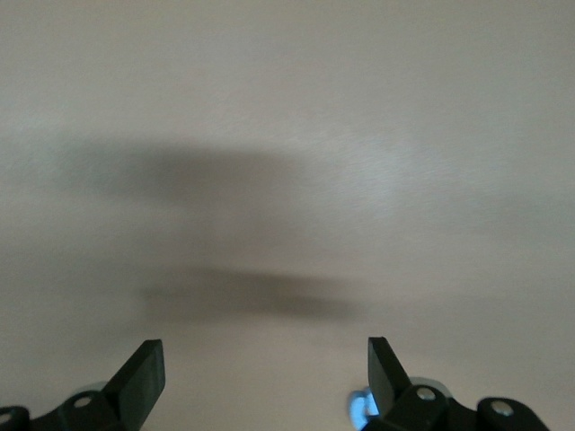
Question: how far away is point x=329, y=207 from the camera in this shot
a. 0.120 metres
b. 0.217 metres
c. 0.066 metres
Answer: b

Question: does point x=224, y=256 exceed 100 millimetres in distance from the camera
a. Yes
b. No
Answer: a

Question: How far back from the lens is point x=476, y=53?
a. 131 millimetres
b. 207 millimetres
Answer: b

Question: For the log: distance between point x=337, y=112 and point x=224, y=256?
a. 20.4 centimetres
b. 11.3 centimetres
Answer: b

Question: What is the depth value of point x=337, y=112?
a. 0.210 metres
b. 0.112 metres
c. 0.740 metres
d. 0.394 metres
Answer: a

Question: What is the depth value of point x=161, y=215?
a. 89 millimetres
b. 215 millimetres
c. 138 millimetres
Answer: b

